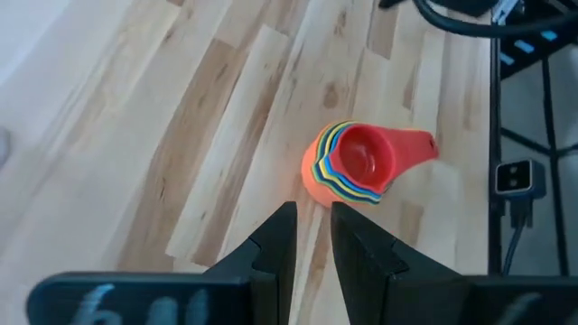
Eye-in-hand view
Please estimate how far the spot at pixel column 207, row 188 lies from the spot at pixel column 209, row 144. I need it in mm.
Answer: 44
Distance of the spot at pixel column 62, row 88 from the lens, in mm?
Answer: 262
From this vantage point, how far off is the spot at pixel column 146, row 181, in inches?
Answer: 10.3
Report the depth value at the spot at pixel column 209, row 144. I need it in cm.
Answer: 29.1
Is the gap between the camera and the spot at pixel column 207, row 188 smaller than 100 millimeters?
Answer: No
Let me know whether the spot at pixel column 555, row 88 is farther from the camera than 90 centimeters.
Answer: Yes
